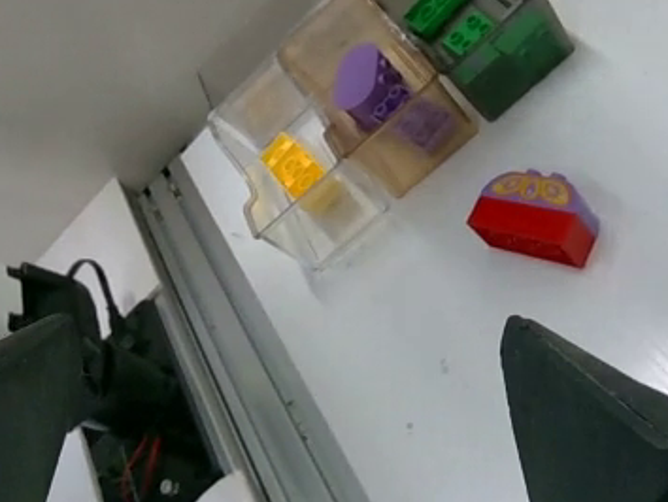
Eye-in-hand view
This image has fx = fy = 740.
- lateral correction for the red lego seen at [529, 212]: right
- approach-axis distance from the gripper tips to the red lego seen at [529, 212] (millimeters): 195
